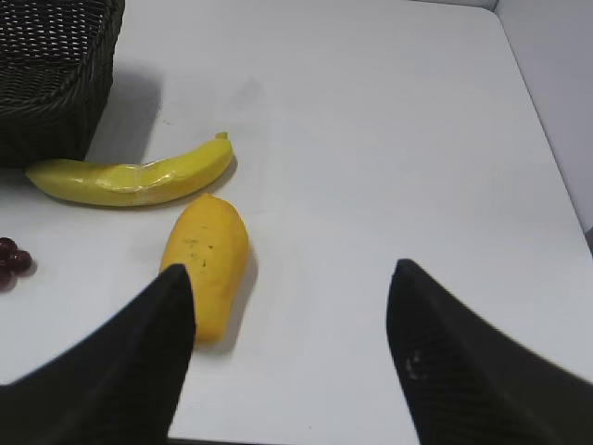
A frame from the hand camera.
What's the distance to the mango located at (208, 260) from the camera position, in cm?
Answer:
31.7
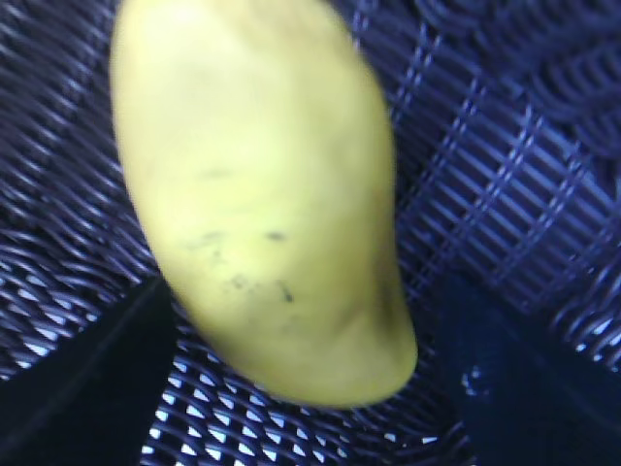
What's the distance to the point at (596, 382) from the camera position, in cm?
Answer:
7.2
